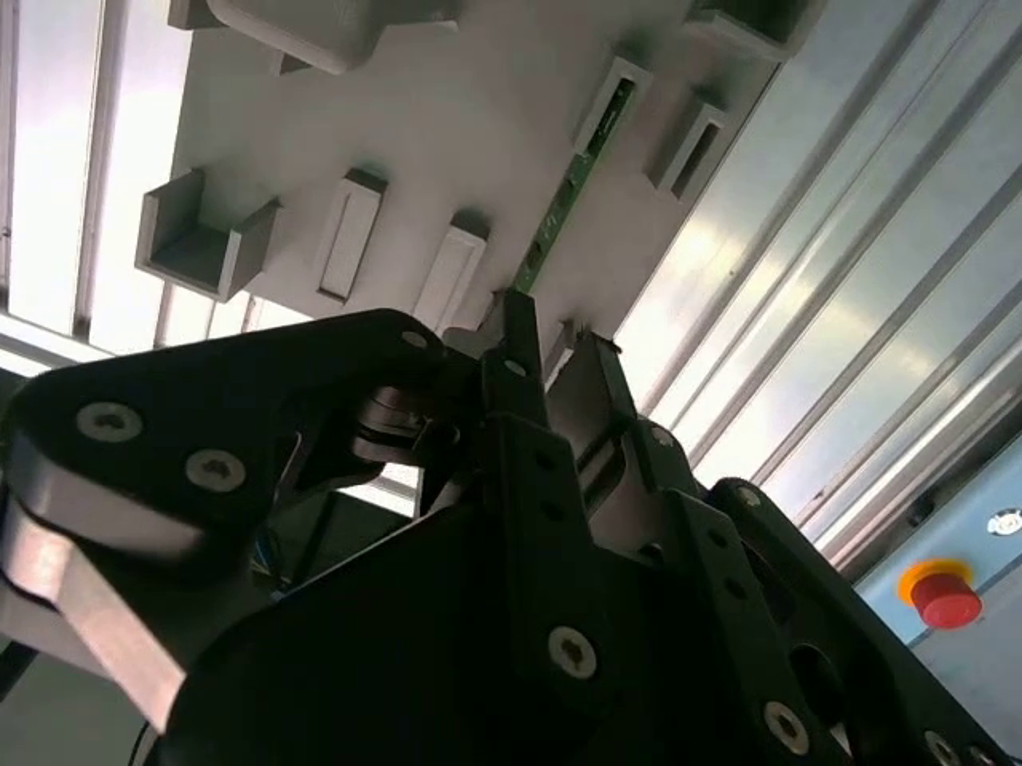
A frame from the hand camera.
Edge to edge, how wide is the red button? -> Maybe 2.8 cm.
